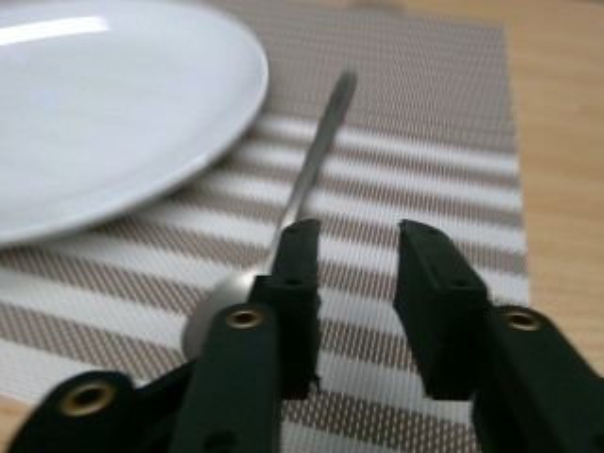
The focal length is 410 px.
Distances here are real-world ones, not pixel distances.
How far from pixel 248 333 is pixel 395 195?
123mm

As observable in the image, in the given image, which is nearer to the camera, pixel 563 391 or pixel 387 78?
pixel 563 391

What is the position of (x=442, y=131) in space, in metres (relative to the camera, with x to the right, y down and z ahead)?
(0.071, -0.048, 0.204)

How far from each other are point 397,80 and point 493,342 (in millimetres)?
202

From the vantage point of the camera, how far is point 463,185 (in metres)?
0.178

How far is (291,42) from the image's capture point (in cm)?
26.7

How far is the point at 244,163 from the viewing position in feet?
0.620

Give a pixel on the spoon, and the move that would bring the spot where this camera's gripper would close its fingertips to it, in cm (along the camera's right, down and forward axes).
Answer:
(316, 157), offset (-0.8, -4.0, 7.7)

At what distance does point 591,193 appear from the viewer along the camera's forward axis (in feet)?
0.575

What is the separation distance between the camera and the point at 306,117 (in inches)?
8.34

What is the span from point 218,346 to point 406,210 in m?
0.123

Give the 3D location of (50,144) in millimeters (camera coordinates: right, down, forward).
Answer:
(-115, -38, 192)

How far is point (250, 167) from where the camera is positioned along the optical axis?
0.188 m

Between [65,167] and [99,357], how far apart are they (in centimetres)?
9.2

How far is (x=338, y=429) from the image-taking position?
11.5 centimetres

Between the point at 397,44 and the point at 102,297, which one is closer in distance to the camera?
the point at 102,297

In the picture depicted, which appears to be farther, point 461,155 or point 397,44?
point 397,44

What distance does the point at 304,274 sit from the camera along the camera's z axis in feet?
0.253

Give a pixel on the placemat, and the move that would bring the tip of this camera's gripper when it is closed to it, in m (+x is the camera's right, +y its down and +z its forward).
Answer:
(452, 104), offset (0.067, -0.075, 0.107)
